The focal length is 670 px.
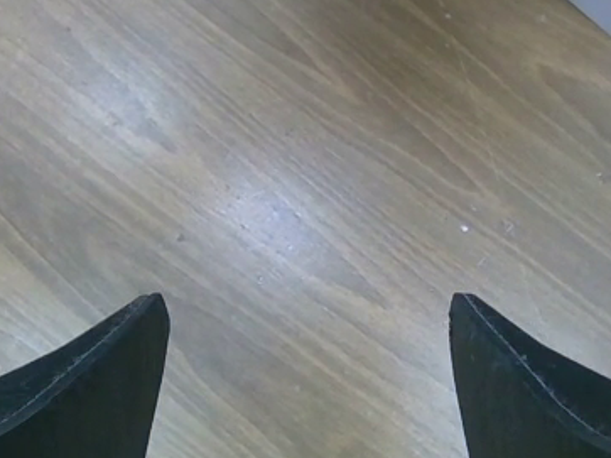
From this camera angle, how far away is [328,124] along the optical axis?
1.117 feet

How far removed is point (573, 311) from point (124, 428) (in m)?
0.251

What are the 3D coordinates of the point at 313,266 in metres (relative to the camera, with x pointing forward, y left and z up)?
(0.328, -0.004, -0.018)

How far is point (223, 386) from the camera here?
32.1 centimetres

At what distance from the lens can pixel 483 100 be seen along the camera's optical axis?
0.335 meters

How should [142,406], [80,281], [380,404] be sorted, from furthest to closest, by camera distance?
1. [80,281]
2. [380,404]
3. [142,406]

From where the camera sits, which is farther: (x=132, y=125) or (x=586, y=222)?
(x=132, y=125)

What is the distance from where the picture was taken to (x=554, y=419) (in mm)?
79

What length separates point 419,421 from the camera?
0.310 meters

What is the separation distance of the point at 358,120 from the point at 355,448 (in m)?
0.161

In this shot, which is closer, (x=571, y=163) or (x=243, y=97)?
(x=571, y=163)

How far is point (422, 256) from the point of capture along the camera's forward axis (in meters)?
0.324

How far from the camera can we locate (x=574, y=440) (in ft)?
0.235

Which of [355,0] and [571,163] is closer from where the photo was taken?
[571,163]

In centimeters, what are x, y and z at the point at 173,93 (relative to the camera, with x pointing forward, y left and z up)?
(35.1, 6.9, 7.1)

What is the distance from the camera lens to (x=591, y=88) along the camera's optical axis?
33.2cm

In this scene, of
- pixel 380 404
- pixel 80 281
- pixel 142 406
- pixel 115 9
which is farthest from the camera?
pixel 115 9

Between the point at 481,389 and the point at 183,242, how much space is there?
0.239 meters

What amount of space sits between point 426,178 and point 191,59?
139mm

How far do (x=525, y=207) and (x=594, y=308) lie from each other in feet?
0.192

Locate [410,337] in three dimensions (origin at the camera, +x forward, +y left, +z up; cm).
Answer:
(31.7, -5.1, -5.2)

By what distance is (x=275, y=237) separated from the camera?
13.07 inches

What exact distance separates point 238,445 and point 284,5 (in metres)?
0.226
